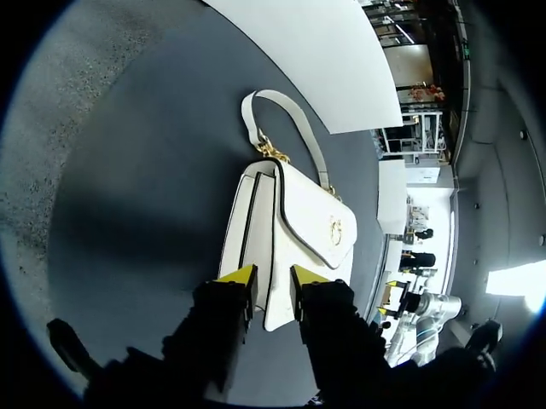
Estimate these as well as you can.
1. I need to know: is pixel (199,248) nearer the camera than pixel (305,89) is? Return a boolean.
true
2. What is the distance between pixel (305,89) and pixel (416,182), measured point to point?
Best guess: 5542 mm.
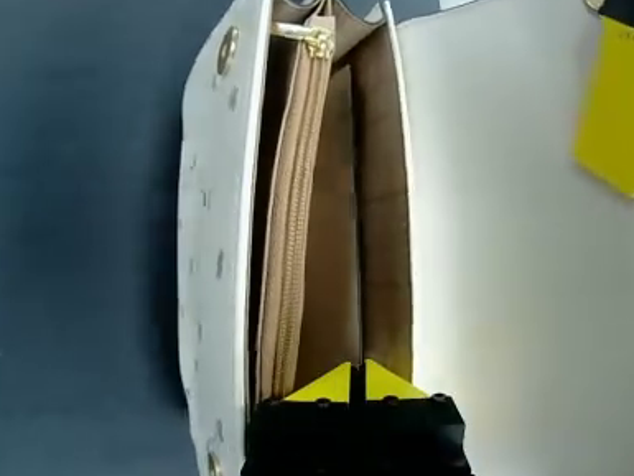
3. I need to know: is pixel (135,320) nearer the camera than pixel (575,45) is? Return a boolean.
false
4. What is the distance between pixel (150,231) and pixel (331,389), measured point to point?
Best guess: 141 mm.
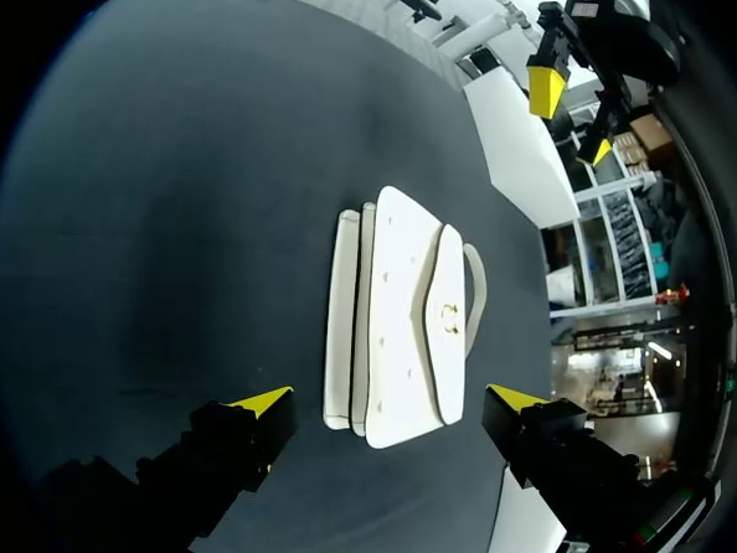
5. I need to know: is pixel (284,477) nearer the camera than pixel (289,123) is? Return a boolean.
true
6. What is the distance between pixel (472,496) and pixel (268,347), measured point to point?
Best guess: 391 mm.
